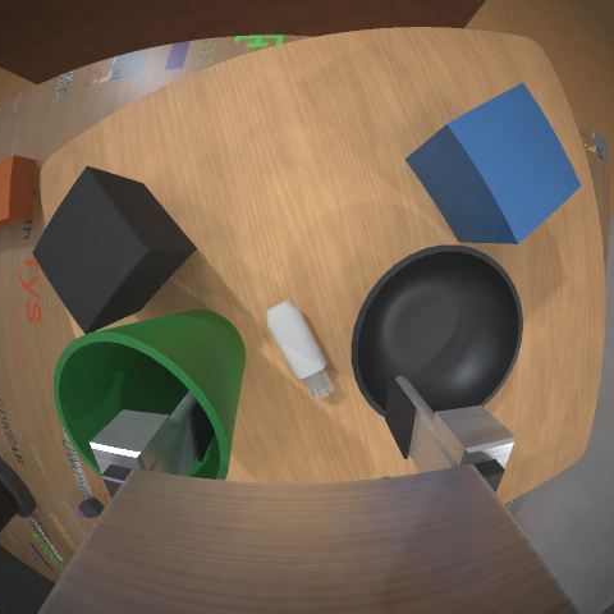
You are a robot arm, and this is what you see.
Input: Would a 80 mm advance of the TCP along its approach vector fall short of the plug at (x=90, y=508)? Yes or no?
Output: No.
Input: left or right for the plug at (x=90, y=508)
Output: Left.
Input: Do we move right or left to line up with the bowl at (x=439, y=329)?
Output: Right.
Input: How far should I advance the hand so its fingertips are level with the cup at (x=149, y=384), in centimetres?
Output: ~1.7 cm.
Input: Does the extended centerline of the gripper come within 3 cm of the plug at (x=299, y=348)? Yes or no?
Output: Yes.
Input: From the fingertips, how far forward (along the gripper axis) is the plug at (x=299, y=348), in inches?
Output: ~1.1 in.
